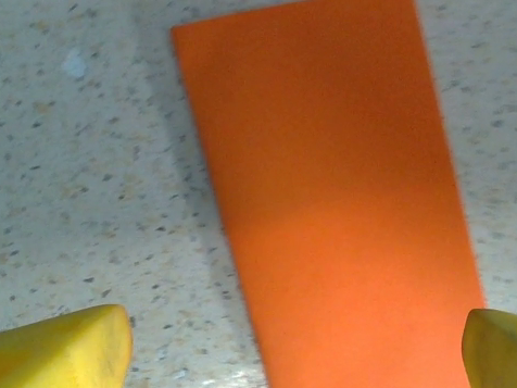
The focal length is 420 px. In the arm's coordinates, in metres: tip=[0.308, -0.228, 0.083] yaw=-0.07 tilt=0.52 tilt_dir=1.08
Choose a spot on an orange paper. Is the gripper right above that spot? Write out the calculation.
Orange paper: at (313, 97)
Where the gripper would land: (254, 264)
Gap right in the image ≈ 0.022 m
Gap up in the image ≈ 0.066 m
Image right, in the arm's axes = (cos(yaw), sin(yaw)) = (cos(-0.07), sin(-0.07)) = (0.998, -0.070)
Image up, in the arm's axes = (-sin(yaw), cos(yaw)) = (0.070, 0.998)
Move = gap right · image right + gap up · image up = 0.022 · (0.998, -0.070) + 0.066 · (0.070, 0.998) = (0.027, 0.064) m
Goal = tip + move = (0.308, -0.228) + (0.027, 0.064) = (0.335, -0.164) m
Distance to move = √(0.027² + 0.064²) = 0.069 m
Lined up (within 0.02 m)? 0.069 ≥ 0.02, so no
